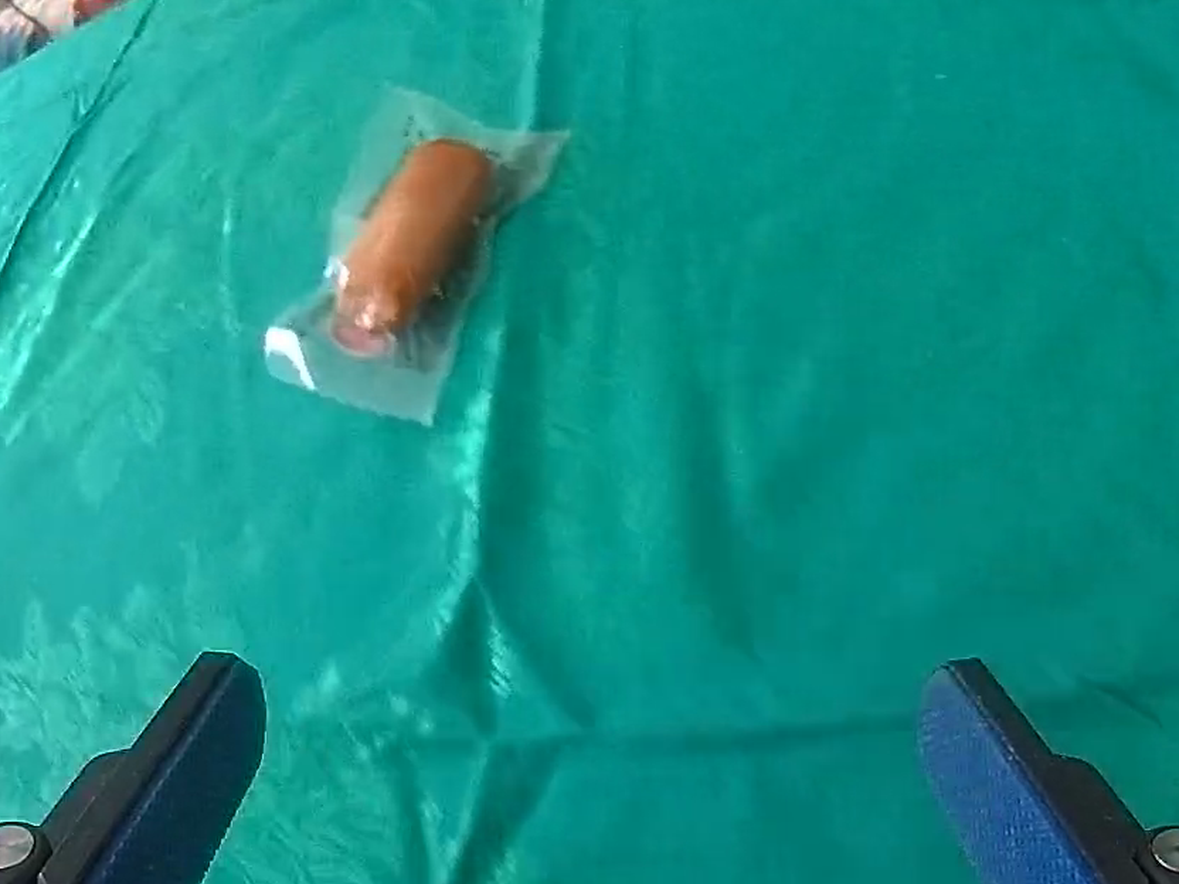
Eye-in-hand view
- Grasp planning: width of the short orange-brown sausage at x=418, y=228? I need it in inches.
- Looks like 1.0 in.
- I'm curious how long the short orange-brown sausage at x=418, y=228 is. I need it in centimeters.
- Roughly 6.2 cm.
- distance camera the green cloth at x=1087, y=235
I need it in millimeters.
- Close to 171 mm.
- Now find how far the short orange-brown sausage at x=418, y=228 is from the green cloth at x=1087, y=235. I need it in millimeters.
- Around 160 mm.
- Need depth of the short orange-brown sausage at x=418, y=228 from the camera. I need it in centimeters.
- 21.1 cm.
